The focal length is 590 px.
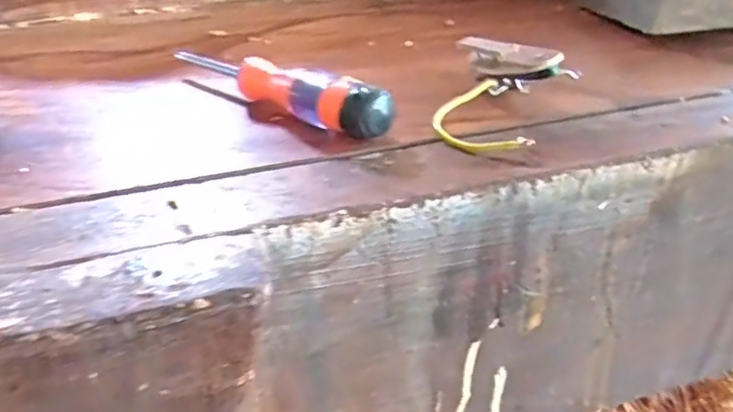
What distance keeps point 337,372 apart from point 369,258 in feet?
0.246

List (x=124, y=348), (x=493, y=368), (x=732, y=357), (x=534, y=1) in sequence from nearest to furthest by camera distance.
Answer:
(x=124, y=348)
(x=493, y=368)
(x=732, y=357)
(x=534, y=1)

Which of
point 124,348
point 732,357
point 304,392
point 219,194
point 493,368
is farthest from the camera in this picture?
point 732,357

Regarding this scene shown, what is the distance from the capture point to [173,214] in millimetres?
272

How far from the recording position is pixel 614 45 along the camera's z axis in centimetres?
47.4

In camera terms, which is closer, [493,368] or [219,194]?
[219,194]

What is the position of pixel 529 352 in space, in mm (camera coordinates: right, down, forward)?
(99, 89, 354)

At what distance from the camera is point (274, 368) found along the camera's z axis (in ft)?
0.997

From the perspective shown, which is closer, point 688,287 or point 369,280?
point 369,280

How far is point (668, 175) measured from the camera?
12.33 inches

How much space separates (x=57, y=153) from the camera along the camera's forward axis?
1.079 feet

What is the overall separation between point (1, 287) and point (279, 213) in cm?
11.1

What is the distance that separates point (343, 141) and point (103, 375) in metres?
0.170

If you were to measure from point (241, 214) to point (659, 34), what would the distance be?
14.00 inches

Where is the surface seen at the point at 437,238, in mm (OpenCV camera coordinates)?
(35, 16, 291)

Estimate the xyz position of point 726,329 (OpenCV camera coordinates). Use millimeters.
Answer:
(253, 87, 407)

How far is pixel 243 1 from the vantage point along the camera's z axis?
606 mm

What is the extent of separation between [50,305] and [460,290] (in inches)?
7.51

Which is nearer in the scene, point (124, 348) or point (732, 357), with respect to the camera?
point (124, 348)

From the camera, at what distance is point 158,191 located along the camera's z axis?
0.289 metres

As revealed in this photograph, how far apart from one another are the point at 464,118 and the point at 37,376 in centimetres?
24.8

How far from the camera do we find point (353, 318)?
301mm

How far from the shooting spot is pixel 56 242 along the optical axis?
0.258m
